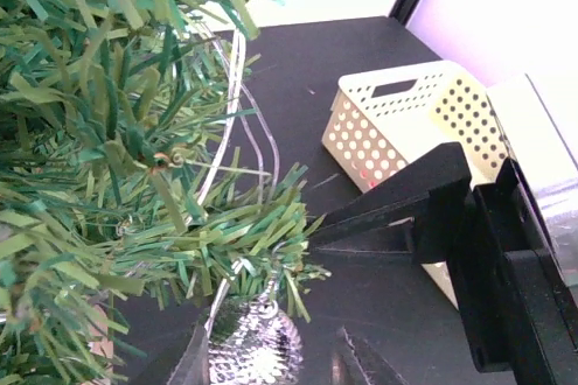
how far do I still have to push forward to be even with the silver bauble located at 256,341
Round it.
6 cm

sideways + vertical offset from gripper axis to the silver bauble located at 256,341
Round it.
1 cm left, 5 cm down

